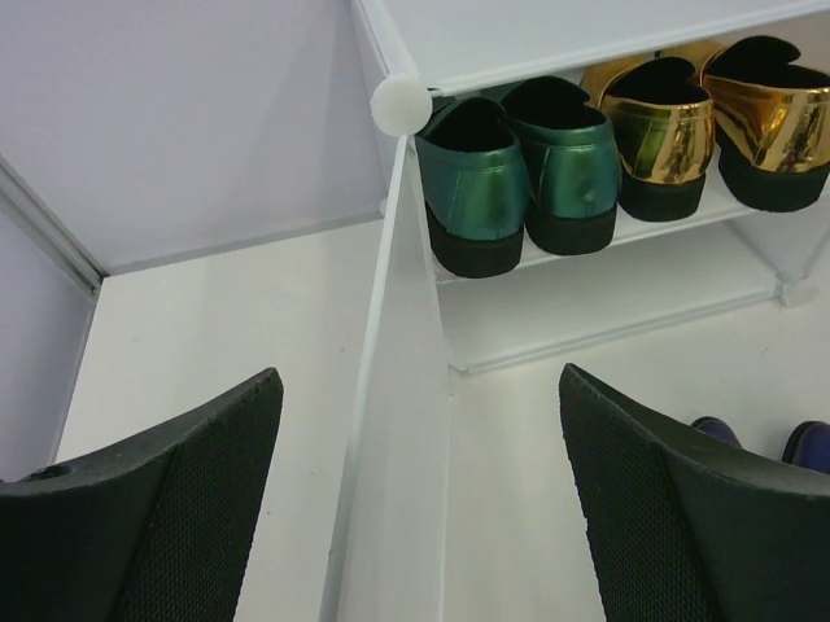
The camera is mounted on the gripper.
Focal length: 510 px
> Operator check: the purple shoe at pixel x=808, y=446 left or right of TCP?
Right
> How far must I push the gripper forward so the fingertips line up with the gold loafer at pixel x=662, y=113 in inches?
11.9 inches
> Where does the glossy green loafer at pixel x=566, y=136 sit laterally compared with the fingertips in inches?
Right by 4.3 inches
> Along the gripper's pointing direction, how far is the fingertip plane from the glossy green loafer at pixel x=566, y=136 in inches?
10.4 inches
> Quick check: fingertips to the purple shoe at pixel x=808, y=446, along the approach axis, how far in inches?
4.0 inches
